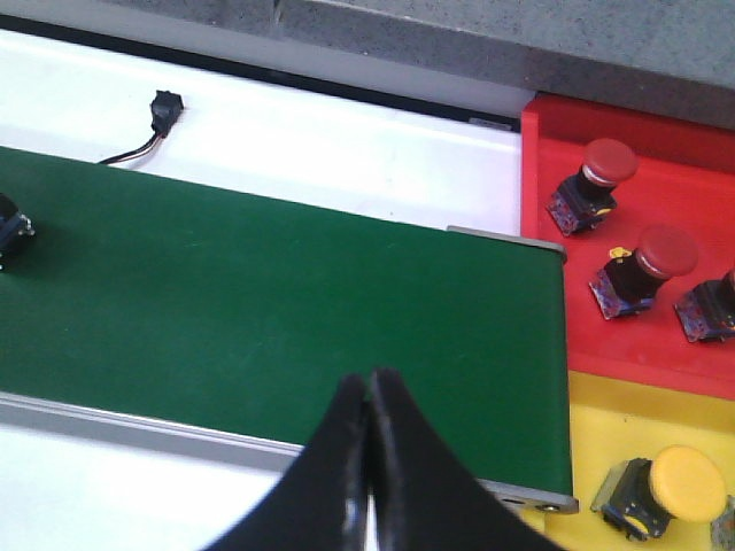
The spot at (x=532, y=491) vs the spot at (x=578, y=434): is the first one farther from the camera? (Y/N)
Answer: N
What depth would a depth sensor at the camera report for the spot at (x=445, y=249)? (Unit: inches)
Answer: 13.8 inches
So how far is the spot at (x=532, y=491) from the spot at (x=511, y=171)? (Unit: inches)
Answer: 11.1 inches
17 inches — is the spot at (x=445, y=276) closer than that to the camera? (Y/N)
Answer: Y
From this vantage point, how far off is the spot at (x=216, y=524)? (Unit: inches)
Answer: 12.6 inches
